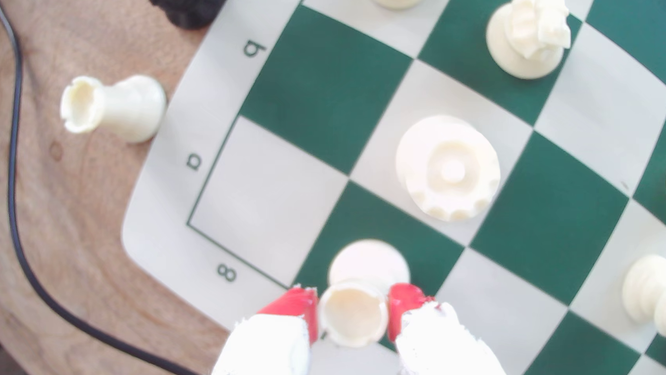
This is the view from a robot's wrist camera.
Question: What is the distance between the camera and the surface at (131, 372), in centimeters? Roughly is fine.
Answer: 15

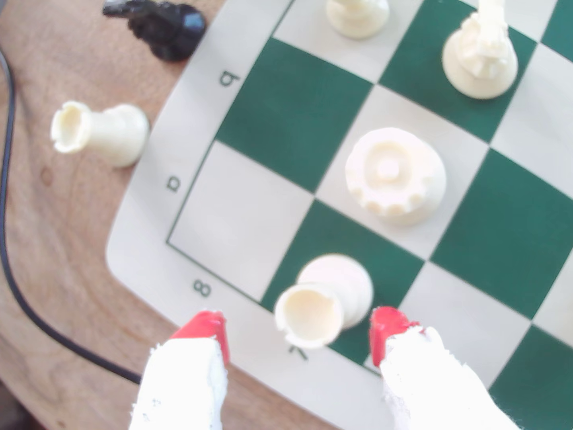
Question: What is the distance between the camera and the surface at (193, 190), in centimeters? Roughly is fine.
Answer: 15

